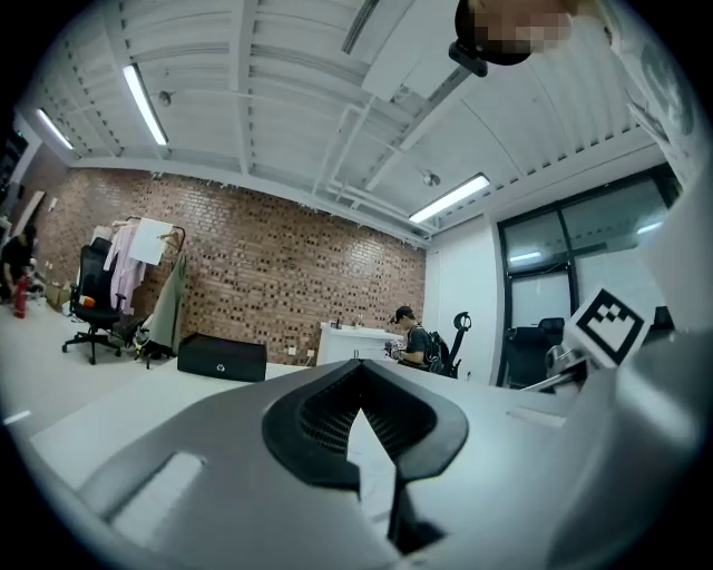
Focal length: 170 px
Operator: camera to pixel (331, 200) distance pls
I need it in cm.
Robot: 240.7 centimeters
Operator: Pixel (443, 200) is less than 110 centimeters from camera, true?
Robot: no
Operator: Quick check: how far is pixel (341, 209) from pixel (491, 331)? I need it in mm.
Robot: 2702 millimeters
